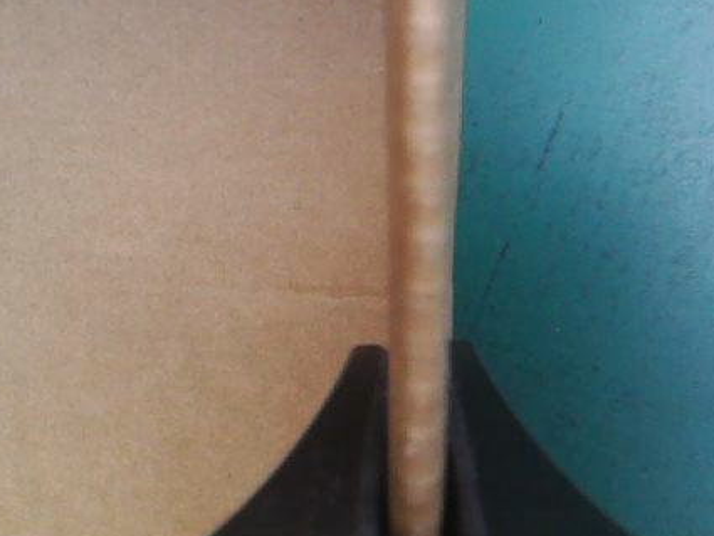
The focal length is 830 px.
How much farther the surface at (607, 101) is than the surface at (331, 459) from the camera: 213 mm.
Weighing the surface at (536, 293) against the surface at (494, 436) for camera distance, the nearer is the surface at (494, 436).
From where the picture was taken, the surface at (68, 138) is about 180 mm away.
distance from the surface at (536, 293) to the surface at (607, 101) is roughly 76 mm
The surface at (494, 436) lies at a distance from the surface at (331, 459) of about 19 mm.
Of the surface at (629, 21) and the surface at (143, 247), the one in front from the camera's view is the surface at (143, 247).
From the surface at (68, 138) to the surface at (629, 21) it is 214 mm.
